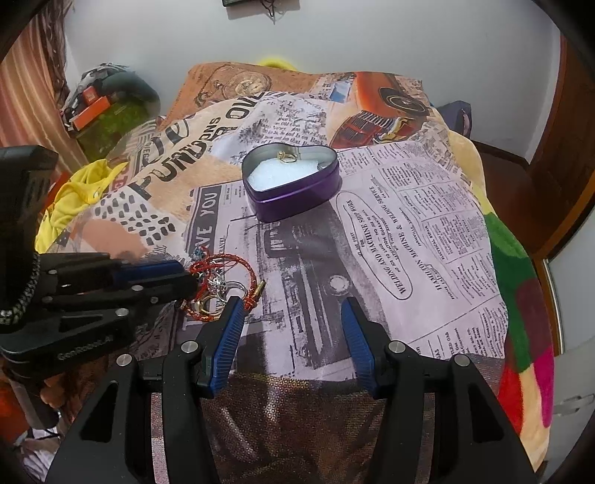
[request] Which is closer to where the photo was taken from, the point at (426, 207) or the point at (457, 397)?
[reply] The point at (457, 397), I think.
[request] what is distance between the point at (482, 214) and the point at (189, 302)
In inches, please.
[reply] About 11.6 inches apart.
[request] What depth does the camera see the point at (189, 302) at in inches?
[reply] I'd say 6.0 inches.
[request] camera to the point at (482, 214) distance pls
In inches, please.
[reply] That's 7.3 inches.
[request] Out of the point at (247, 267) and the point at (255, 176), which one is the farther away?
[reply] Farther: the point at (255, 176)
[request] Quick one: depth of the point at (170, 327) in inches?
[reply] Around 5.5 inches.
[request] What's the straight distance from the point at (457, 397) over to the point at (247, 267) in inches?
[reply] Best guess: 6.1 inches.
